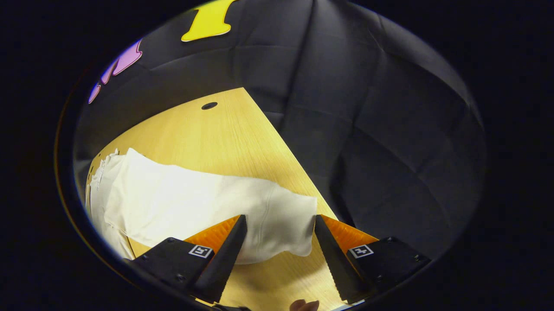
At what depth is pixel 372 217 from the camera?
43.2 centimetres

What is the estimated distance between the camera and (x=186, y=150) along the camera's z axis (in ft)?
0.803

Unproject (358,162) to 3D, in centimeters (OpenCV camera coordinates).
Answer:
(29.6, 1.5, 45.0)

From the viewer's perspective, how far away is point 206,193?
0.559ft

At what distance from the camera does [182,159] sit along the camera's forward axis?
0.228m

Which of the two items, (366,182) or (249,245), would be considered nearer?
(249,245)

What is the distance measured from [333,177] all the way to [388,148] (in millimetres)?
308

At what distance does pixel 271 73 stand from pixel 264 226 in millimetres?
574

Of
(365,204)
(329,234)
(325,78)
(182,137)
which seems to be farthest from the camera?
(365,204)

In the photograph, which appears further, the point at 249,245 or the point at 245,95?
the point at 245,95

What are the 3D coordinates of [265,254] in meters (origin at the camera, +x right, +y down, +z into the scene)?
(-0.014, 0.117, 0.116)

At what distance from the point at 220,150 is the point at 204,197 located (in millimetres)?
109

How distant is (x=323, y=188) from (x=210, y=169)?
57.4 cm

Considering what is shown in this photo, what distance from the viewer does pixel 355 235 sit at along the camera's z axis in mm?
84

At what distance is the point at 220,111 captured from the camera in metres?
0.357

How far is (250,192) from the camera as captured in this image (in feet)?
0.557

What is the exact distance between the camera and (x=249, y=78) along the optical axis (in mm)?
476

